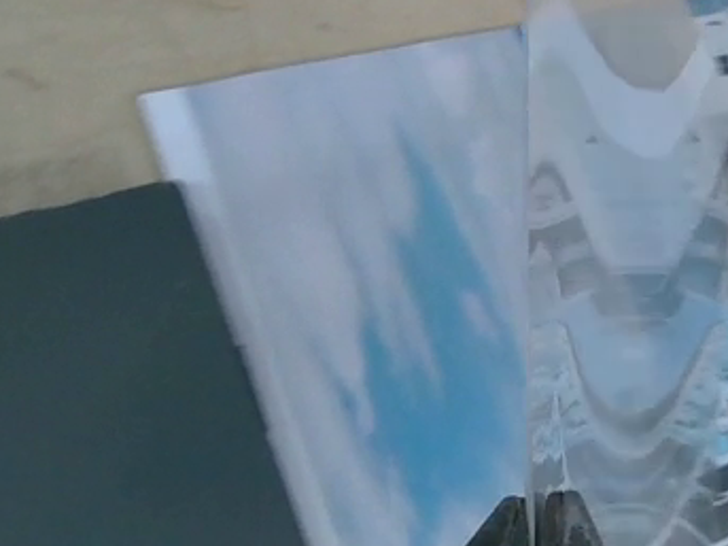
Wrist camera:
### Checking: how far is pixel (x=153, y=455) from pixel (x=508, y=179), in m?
0.174 m

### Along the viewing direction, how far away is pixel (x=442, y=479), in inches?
14.0 in

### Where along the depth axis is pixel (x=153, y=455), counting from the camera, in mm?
300 mm

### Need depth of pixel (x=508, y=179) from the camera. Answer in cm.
37.9 cm

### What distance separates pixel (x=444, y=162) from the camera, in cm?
37.4 cm

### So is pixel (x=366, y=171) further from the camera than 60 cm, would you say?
no

